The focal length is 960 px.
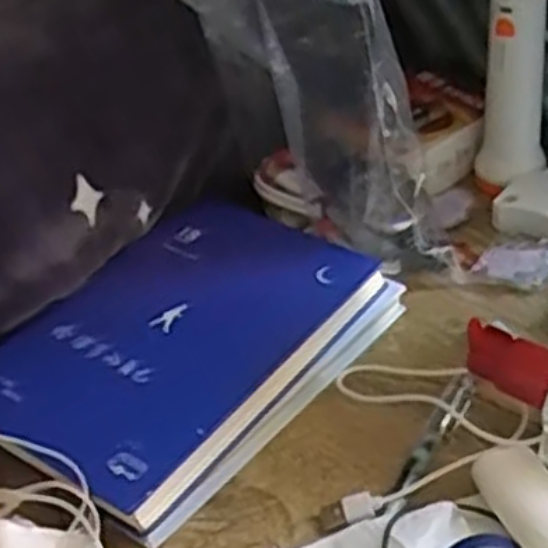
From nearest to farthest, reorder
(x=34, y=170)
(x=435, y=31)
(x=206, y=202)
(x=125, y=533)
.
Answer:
(x=125, y=533) → (x=34, y=170) → (x=206, y=202) → (x=435, y=31)

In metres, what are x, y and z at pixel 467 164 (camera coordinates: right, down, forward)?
(0.134, -0.075, 0.667)

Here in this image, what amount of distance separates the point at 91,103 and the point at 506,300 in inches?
10.32

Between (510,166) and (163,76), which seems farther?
(510,166)

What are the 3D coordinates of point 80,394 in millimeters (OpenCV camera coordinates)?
(-99, 62, 495)

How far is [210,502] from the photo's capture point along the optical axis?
18.82 inches

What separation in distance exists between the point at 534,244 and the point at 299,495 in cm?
22.8

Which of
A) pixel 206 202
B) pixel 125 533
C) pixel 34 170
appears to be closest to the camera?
pixel 125 533

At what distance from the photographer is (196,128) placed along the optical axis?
58.4 cm

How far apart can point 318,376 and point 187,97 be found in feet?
0.585

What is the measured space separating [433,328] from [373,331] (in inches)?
1.51

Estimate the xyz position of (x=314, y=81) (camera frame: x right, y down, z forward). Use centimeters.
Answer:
(2.2, -10.3, 52.7)

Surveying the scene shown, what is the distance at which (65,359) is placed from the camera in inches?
20.34

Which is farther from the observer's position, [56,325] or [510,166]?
[510,166]

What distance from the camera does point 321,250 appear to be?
0.573 metres

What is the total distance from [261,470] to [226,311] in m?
0.092

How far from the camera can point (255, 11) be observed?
1.660ft

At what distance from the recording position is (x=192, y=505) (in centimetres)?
46.8

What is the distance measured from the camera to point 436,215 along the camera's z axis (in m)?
0.627

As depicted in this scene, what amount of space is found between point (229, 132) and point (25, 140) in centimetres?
14.0

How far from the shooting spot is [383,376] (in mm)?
525

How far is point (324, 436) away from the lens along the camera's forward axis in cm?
50.5
